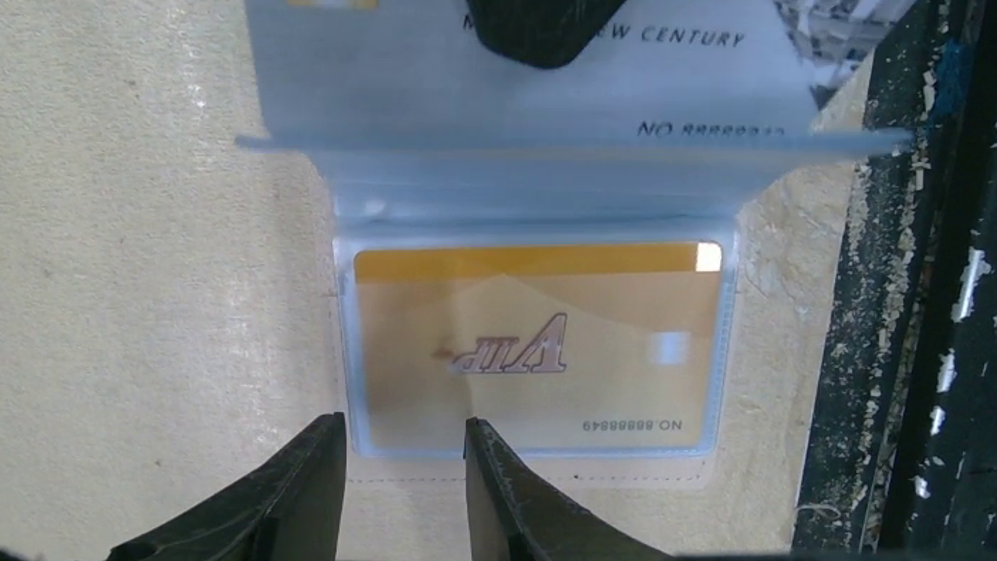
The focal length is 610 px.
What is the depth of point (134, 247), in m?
0.158
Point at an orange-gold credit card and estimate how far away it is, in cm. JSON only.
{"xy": [548, 338], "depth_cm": 14.9}
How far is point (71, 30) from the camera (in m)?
0.141
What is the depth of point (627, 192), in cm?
13.8
